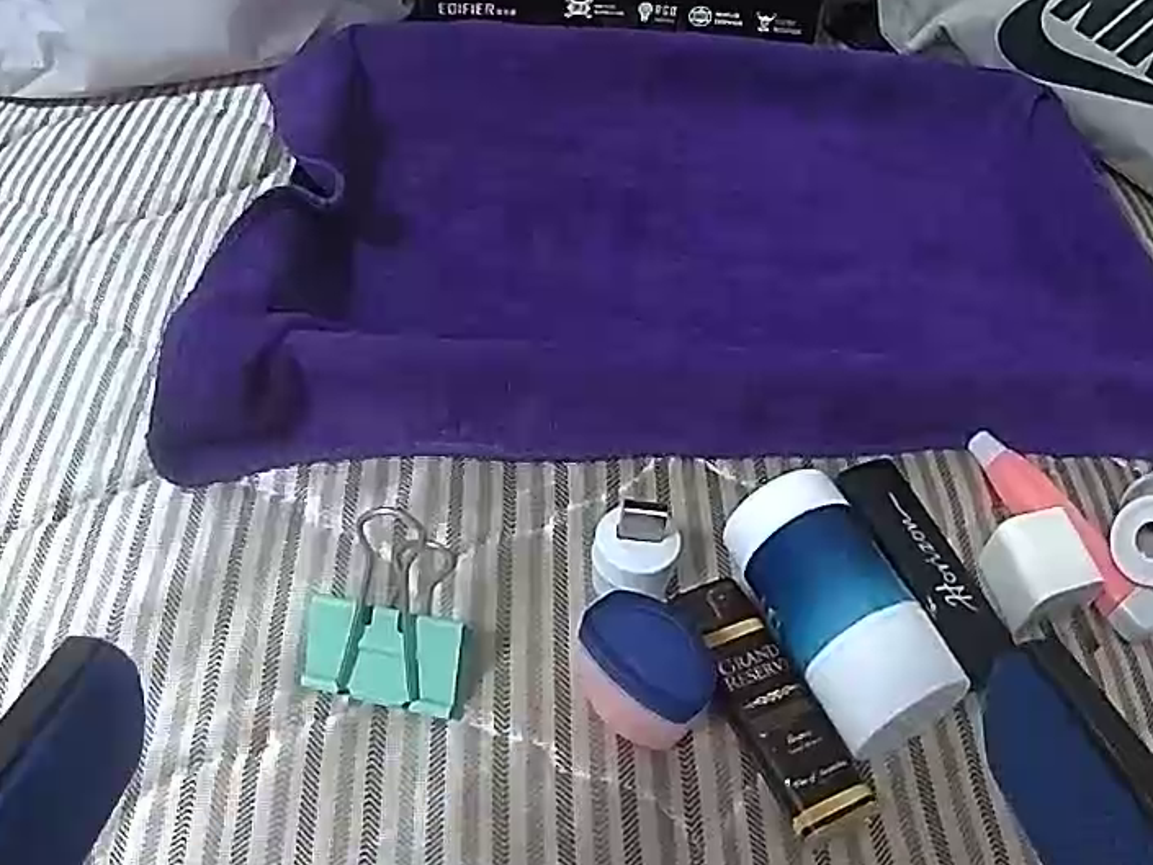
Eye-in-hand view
[request] If the purple towel near column 679, row 239 and the white-and-blue cylinder near column 834, row 607 were moved into a crowded drawer, which would need the smaller clear patch, the purple towel near column 679, row 239 or the white-and-blue cylinder near column 834, row 607?
[reply] the white-and-blue cylinder
[request] Would a person facing the camera see the mint binder clip to the left of the white-and-blue cylinder near column 834, row 607?
[reply] no
[request] Imagine showing someone this image flipped left-to-right; which object would they see farther left, the mint binder clip or the white-and-blue cylinder near column 834, row 607?
[reply] the white-and-blue cylinder
[request] If the arm's fingers were set just wide enough for the purple towel near column 679, row 239, would they be too narrow for the white-and-blue cylinder near column 834, row 607?
[reply] no
